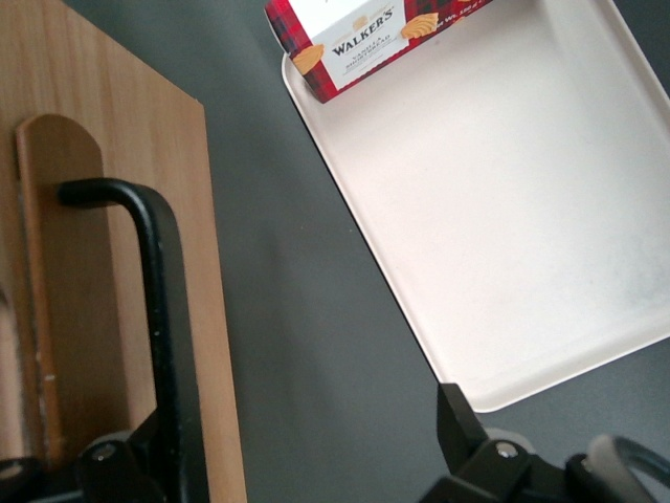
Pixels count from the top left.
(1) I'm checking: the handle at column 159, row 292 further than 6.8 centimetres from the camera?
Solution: yep
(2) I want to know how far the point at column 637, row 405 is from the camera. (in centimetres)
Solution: 34.1 centimetres
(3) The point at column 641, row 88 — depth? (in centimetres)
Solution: 33.0 centimetres
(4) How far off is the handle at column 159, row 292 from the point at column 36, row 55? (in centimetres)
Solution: 9.6 centimetres
